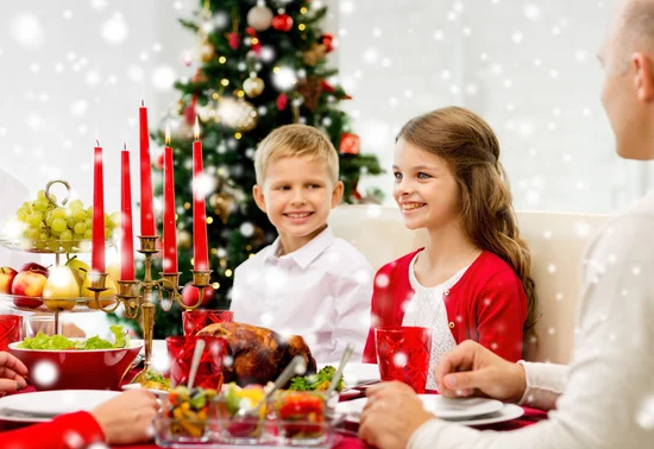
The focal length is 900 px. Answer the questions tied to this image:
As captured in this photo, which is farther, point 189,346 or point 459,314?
point 459,314

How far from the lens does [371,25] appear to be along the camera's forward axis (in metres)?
5.27

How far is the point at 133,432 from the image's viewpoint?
1.27 meters

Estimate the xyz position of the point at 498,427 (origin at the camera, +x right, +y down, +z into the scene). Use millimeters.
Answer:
(272, 321, 1424)

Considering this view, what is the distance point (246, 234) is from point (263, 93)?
0.67m

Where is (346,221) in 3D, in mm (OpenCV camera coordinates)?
(68, -10, 3109)

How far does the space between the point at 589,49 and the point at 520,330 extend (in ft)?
8.23

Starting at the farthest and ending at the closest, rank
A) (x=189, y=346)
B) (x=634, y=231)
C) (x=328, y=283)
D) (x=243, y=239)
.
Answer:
(x=243, y=239) > (x=328, y=283) > (x=189, y=346) > (x=634, y=231)

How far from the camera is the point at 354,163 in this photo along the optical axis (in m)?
4.27

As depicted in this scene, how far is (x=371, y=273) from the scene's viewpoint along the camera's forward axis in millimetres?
2838

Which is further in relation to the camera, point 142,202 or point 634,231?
point 142,202

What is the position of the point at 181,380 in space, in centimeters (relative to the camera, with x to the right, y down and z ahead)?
(-23, 25, 143)

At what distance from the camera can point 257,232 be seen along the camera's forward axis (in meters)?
4.19

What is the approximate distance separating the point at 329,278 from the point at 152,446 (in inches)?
65.6

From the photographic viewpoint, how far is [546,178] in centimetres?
459

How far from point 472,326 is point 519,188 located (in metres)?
2.51

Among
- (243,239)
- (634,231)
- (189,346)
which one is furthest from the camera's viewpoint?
(243,239)

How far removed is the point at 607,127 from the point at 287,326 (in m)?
2.12

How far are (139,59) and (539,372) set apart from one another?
363cm

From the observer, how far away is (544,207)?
15.0 feet

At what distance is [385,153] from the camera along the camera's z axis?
526 cm

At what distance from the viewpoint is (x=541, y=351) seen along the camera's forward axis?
2.25 m

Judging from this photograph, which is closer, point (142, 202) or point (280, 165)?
point (142, 202)
